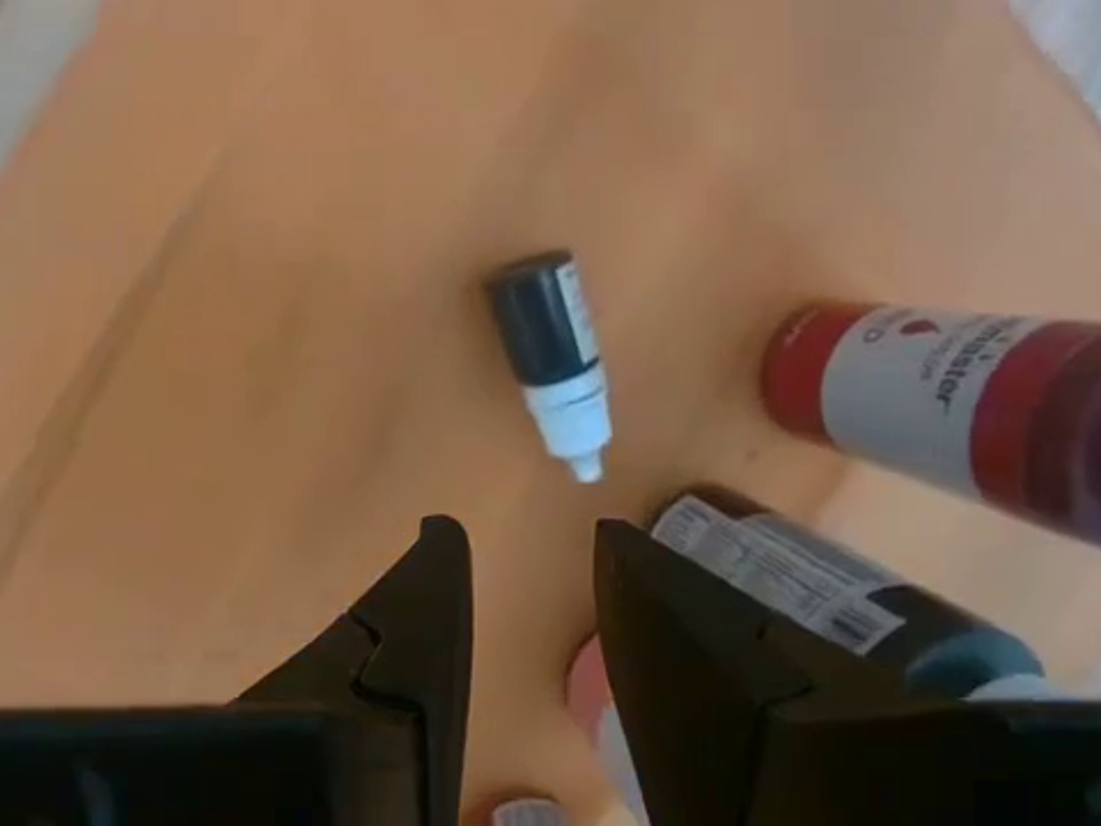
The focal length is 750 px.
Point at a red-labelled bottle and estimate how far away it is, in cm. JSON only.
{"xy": [1026, 411], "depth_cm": 11.5}
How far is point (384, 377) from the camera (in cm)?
15.9
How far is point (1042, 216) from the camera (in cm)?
19.5
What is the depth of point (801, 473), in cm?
19.2
